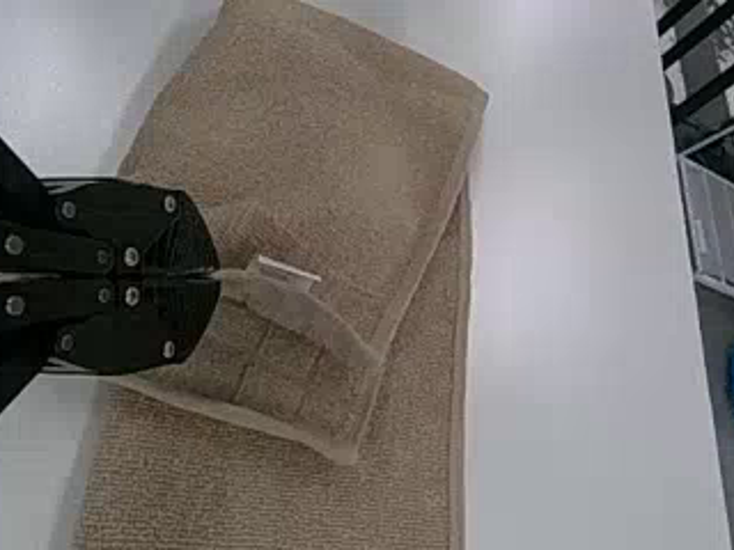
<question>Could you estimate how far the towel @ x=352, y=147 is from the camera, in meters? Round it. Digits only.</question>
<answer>0.29</answer>
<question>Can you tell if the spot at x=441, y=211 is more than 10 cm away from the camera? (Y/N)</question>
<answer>Y</answer>
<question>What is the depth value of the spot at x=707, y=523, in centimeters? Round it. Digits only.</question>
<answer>31</answer>
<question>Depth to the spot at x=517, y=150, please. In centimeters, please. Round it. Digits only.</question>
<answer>37</answer>
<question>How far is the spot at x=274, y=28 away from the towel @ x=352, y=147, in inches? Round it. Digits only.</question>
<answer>3</answer>
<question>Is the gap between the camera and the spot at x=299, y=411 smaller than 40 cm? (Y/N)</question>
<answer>Y</answer>
